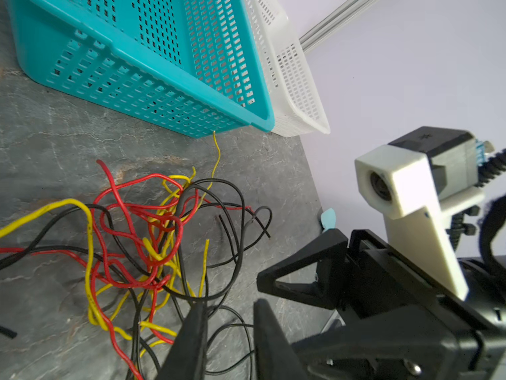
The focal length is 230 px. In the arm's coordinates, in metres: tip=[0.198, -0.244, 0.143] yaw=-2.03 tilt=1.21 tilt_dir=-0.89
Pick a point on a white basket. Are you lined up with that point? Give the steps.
White basket: at (301, 117)
Spot straight below the gripper: (104, 324)
Error right in the picture ≈ 0.222 m
Error up in the picture ≈ 0.300 m
Picture right, in the arm's axes = (cos(yaw), sin(yaw)) = (cos(-2.03), sin(-2.03)) = (-0.443, -0.896)
Picture up, in the arm's axes = (-sin(yaw), cos(yaw)) = (0.896, -0.443)
Move = error right · picture right + error up · picture up = 0.222 · (-0.443, -0.896) + 0.300 · (0.896, -0.443) = (0.170, -0.332) m
Goal = tip + move = (0.198, -0.244) + (0.170, -0.332) = (0.368, -0.576) m
Length of the move = √(0.170² + (-0.332)²) = 0.373 m
Lined up (within 0.02 m)? 0.373 ≥ 0.02, so no
